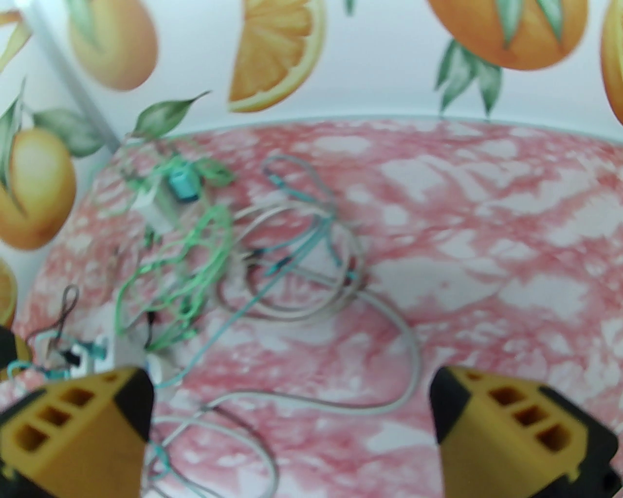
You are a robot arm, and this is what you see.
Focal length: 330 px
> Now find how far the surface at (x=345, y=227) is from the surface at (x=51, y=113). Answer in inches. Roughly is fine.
28 inches
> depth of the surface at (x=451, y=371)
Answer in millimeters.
81 millimeters
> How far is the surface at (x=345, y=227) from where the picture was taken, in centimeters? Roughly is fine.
35 centimeters
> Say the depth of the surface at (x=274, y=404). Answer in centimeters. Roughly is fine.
26 centimeters
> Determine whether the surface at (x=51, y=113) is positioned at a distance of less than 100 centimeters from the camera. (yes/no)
yes
